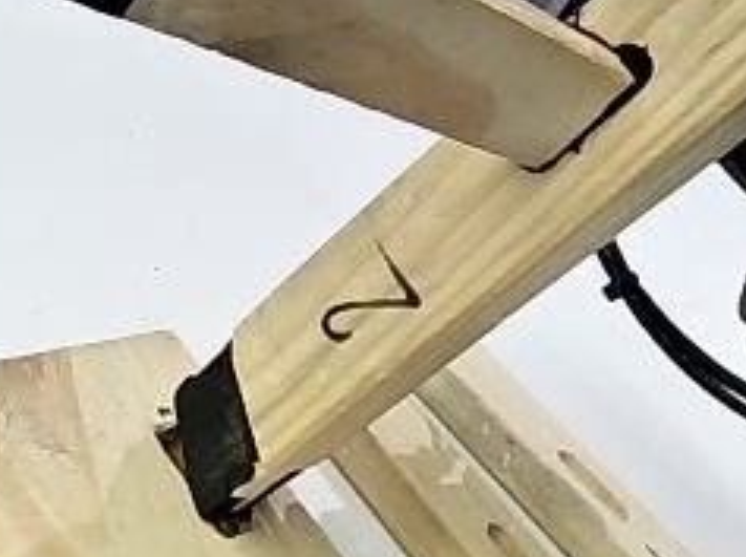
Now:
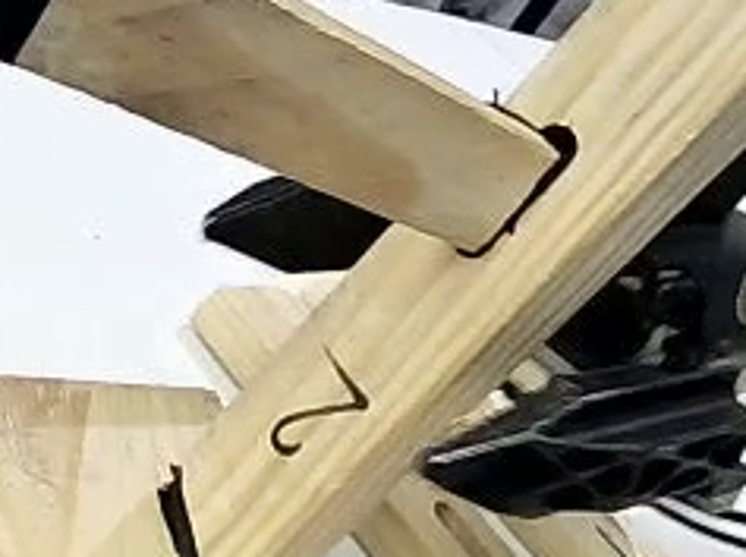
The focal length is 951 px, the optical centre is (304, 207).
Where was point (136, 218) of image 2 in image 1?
[192, 249]
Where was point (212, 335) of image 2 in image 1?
hidden
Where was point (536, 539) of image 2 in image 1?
out of view
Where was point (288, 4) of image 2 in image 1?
moved
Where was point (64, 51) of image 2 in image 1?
moved
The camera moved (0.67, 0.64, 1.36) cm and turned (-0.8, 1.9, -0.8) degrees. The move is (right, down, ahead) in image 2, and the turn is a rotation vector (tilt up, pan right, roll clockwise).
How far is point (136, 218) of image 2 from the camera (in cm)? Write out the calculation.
In image 1: (192, 249)
Lens distortion: small
Without the rotation = (192, 249) rotated by (0.8, -1.9, 0.8) degrees = (159, 234)
Shift in x = 159 - 136 = 23 px
Pixels from centre = 159 - 304 = -145 px
Depth = (focal length × move right - pixels from centre × move ahead) / shift = (951 × 0.67 - (-145) × 1.36) / 23 = (637.17 - (-197.2)) / 23 = 834.37 / 23 = 36.3 cm
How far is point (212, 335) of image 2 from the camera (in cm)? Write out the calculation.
In image 1: hidden, so can't triangulate
Estimated depth ≈ 31.4 cm
